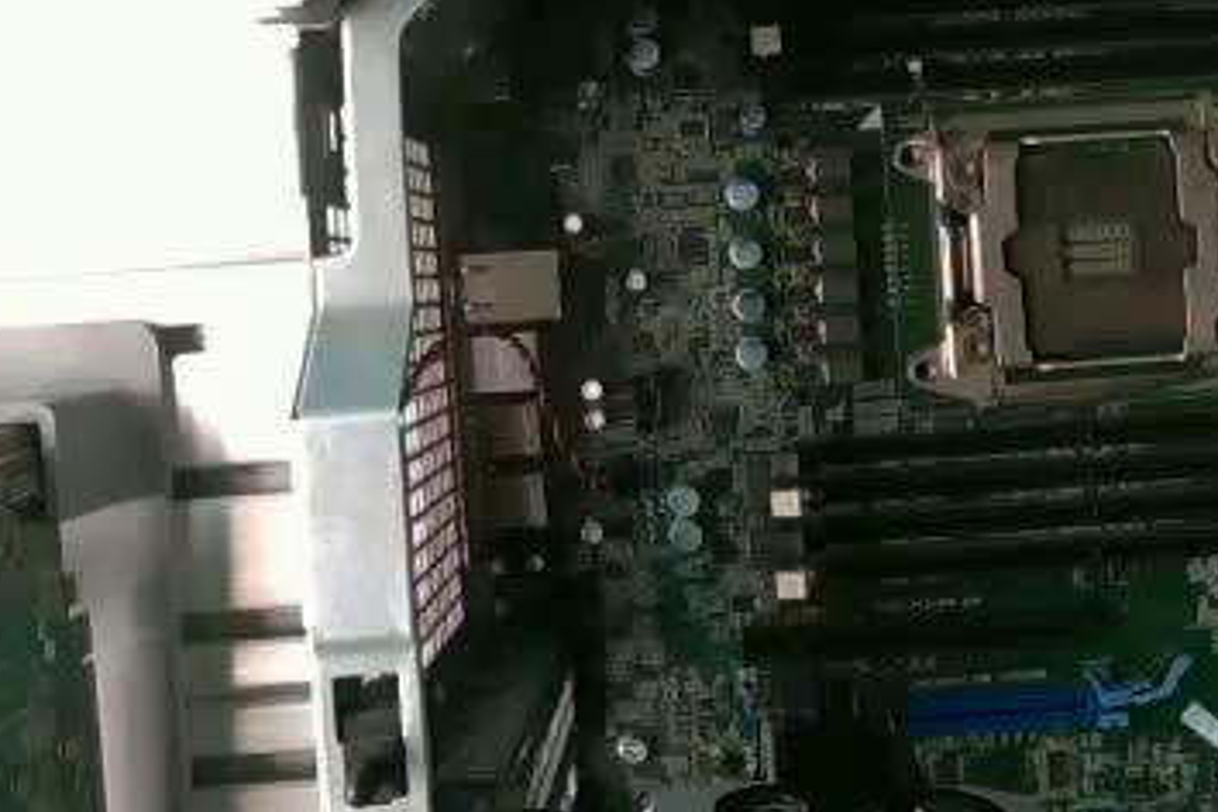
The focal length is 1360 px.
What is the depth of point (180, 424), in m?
0.370
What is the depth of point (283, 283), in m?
0.370
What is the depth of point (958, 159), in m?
0.351
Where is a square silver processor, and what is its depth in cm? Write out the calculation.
Position in the image: (1099, 273)
Edge pixels: (1085, 108), (1105, 393)
Apparent size = √((1105 − 1085)² + (393 − 108)²) = 286 px
Physical size ≈ 7.4 cm
Depth = focal length × physical size ÷ apparent size = 1360 × 7.4 ÷ 286 = 35.2 cm
